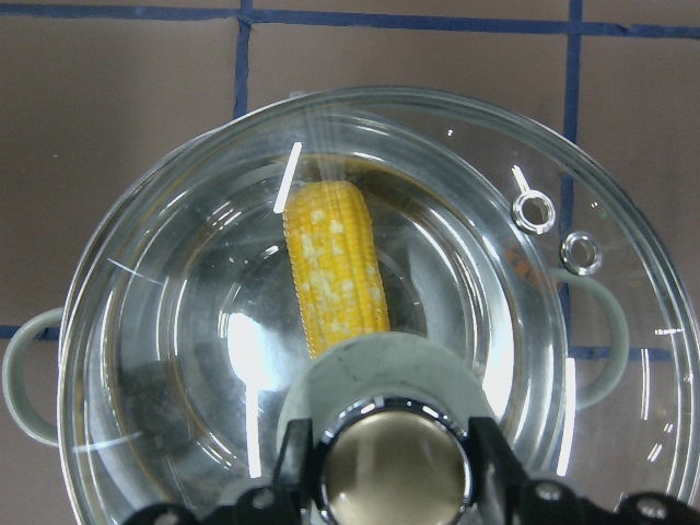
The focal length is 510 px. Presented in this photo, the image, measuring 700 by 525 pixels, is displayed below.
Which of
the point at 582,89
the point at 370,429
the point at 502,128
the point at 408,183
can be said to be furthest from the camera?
the point at 582,89

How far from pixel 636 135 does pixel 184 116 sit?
0.33 m

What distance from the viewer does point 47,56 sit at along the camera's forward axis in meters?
0.37

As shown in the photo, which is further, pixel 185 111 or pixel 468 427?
pixel 185 111

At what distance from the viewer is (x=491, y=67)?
36.8 cm

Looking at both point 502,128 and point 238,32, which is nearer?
point 502,128

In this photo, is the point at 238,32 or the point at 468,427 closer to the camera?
the point at 468,427

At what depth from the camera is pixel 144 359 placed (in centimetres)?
25.3

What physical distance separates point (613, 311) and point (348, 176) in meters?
0.15

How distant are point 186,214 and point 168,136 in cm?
14.8

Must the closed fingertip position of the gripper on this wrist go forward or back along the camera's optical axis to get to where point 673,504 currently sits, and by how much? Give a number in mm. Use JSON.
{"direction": "back", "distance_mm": 59}

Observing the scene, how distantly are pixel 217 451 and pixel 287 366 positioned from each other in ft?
0.20

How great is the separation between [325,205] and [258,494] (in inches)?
7.16

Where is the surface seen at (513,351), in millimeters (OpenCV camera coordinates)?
(82, 45, 259)

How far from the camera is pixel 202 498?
0.25m

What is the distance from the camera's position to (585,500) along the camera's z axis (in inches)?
4.38

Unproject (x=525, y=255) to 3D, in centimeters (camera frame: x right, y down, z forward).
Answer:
(8.5, -0.4, 25.0)

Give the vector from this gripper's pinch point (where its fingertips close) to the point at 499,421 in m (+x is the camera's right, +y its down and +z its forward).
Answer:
(0.062, 0.022, 0.094)

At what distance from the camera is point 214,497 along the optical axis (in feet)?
0.84

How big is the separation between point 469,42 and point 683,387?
270 millimetres

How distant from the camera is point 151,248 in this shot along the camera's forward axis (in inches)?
9.50

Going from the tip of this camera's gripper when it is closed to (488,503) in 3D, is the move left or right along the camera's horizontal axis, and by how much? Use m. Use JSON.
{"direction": "right", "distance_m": 0.024}

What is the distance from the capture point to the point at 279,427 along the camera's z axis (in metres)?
0.16

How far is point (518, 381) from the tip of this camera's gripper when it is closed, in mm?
119

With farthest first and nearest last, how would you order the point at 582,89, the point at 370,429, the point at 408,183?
the point at 582,89, the point at 408,183, the point at 370,429

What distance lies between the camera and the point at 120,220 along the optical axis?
223mm

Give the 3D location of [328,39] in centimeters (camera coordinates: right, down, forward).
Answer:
(-1.7, -16.1, 36.8)
